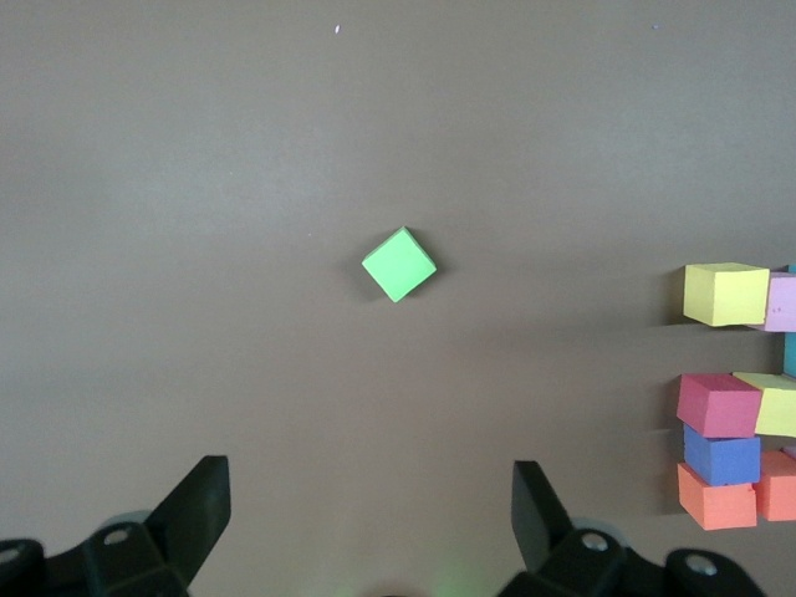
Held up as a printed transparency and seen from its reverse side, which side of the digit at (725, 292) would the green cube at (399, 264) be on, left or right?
Right
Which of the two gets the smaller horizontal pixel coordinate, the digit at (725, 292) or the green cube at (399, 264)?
The green cube
